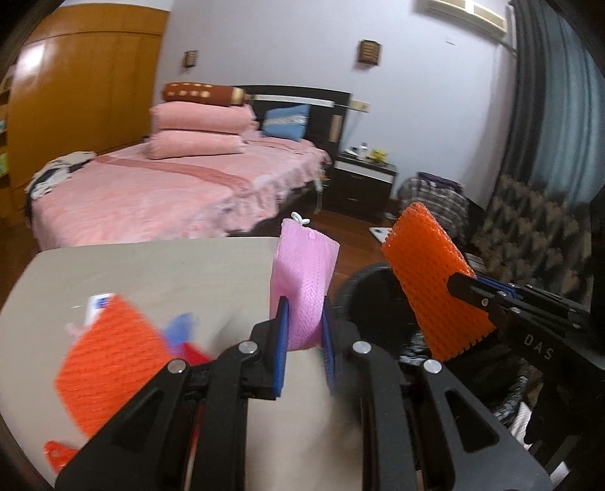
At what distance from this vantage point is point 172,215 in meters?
0.602

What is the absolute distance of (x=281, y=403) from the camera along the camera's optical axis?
0.192 metres

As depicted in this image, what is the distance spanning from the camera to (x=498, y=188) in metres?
1.362

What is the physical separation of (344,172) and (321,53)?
1257mm

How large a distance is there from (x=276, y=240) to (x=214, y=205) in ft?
1.364

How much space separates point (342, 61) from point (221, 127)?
1379 millimetres

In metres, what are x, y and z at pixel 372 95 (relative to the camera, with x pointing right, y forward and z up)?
(0.606, 1.689, 1.361)

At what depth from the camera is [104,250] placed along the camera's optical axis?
0.321 m

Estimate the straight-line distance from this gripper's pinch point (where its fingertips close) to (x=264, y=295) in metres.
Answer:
0.201

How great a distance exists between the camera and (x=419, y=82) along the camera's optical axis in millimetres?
1482

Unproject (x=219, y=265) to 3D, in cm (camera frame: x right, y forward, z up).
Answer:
(-13.7, 35.6, -2.8)

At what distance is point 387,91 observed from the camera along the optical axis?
1.626 metres

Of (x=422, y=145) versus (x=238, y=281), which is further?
(x=422, y=145)

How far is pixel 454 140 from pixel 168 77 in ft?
11.807

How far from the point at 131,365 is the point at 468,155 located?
2.379 metres

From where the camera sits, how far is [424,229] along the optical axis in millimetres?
174

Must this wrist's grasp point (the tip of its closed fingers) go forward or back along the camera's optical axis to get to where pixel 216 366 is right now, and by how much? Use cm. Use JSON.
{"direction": "back", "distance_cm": 6.7}

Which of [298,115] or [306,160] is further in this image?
[298,115]

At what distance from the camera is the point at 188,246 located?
38.2 centimetres

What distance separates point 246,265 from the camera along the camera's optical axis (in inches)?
14.48

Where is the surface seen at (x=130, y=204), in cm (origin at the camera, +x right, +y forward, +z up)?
(-56.6, 59.2, 14.2)

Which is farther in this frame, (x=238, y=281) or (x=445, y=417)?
(x=238, y=281)

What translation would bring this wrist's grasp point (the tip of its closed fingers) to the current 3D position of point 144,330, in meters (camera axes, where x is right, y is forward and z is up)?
(-0.124, 0.010, -0.029)

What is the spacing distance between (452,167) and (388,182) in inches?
29.10

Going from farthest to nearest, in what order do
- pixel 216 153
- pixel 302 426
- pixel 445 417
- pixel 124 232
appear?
pixel 216 153
pixel 124 232
pixel 302 426
pixel 445 417

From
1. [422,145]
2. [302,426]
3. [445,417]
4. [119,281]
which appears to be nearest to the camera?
[445,417]

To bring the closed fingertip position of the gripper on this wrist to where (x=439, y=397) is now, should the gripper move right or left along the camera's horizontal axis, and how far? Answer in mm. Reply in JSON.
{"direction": "right", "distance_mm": 39}
